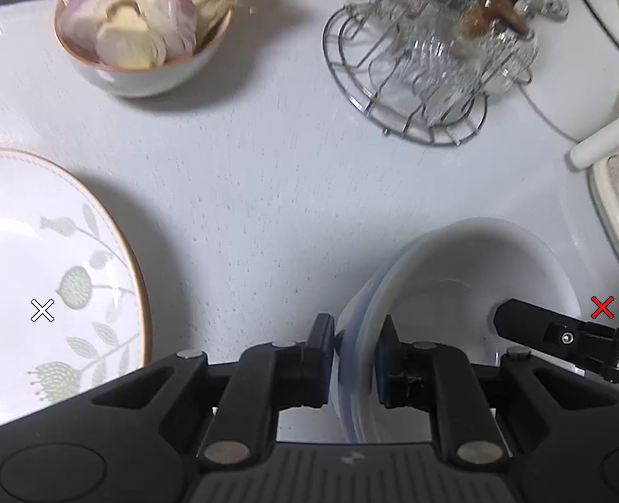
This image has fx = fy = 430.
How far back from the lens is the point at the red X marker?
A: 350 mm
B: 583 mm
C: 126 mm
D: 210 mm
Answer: A: 350 mm
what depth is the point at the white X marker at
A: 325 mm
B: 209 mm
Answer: B: 209 mm
